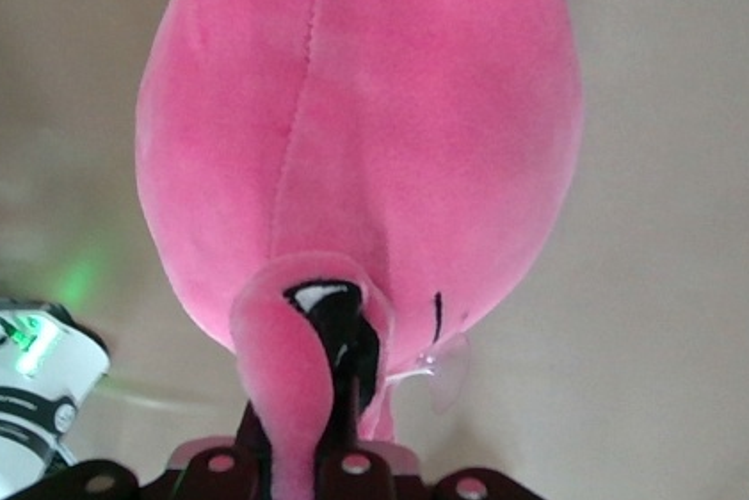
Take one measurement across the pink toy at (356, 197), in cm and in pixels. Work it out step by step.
Real size ~ 12.4 cm
Edges: (162, 260), (580, 125)
Size in the image = sqrt((580 - 162)**2 + (260 - 125)**2) = 439 px
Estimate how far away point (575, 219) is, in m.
0.665
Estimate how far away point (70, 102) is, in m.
0.692
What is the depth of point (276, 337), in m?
0.140
